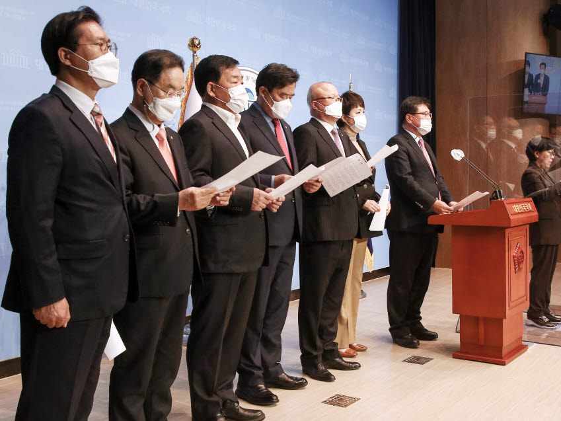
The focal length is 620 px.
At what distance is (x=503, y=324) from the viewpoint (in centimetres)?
380

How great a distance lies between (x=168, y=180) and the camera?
2.27 meters

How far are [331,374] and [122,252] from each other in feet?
6.27

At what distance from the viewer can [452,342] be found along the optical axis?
4360 millimetres

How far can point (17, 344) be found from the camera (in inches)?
147

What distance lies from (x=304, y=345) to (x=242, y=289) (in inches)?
35.9

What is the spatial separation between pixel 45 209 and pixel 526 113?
12.4 feet

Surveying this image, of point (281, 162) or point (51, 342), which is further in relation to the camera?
point (281, 162)

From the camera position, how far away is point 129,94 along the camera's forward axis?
15.0 ft

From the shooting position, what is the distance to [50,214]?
5.59 ft

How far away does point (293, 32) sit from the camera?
6210 millimetres

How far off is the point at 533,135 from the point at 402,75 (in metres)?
3.81

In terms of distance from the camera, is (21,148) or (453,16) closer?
(21,148)

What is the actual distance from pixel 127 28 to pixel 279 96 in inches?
72.1

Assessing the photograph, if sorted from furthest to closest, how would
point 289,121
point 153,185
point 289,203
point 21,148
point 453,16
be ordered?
point 453,16
point 289,121
point 289,203
point 153,185
point 21,148

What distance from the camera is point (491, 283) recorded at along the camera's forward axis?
12.5 feet

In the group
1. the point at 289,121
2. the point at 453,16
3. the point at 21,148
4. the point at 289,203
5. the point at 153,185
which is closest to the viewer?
the point at 21,148

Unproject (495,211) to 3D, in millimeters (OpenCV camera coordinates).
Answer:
(1301, 8, 3703)

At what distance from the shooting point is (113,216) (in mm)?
1873

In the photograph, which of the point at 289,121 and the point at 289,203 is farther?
the point at 289,121

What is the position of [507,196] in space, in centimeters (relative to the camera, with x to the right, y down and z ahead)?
(171, -10, 460)

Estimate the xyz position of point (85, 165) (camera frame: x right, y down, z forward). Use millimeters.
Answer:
(-567, -131, 1797)

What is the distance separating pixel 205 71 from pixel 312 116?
0.99m
